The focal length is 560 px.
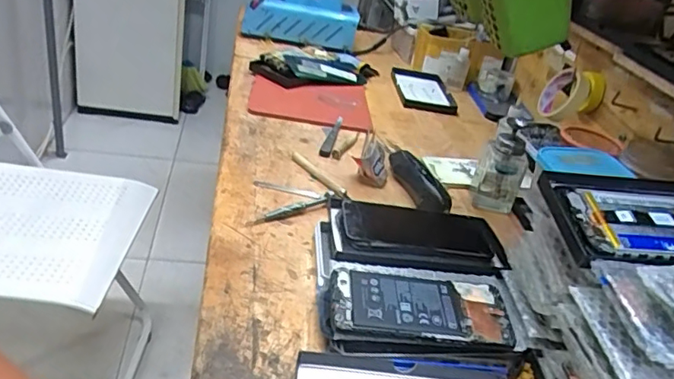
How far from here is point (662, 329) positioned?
0.369 m

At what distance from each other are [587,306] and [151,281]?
125.5 cm

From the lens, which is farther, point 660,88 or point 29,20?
point 29,20

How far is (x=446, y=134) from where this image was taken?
36.36 inches

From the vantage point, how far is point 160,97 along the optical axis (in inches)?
76.29

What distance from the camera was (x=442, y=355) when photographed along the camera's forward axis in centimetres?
47.3

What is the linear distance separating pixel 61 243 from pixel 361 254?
2.001ft

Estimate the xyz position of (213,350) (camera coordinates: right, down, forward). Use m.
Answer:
(-0.100, 0.130, 0.448)

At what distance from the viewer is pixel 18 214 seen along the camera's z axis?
959 mm

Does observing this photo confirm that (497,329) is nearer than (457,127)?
Yes

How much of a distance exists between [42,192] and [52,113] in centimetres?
76.7

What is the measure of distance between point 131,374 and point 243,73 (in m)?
0.744

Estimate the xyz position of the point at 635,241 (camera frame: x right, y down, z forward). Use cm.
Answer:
(23.0, 4.0, 42.9)

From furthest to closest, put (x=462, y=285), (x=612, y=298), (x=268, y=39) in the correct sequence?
(x=268, y=39)
(x=462, y=285)
(x=612, y=298)

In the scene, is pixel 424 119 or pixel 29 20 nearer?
pixel 424 119

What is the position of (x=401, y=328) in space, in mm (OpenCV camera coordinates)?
(55, 118, 473)

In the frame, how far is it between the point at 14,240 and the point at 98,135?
1.058 meters

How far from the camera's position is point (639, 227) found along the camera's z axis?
441 millimetres

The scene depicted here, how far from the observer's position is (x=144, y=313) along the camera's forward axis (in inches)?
51.86

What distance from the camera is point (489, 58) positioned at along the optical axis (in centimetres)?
111.7

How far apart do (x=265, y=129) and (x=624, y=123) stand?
507 millimetres

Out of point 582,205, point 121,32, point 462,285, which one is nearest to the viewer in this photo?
point 582,205

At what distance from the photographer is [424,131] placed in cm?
91.6
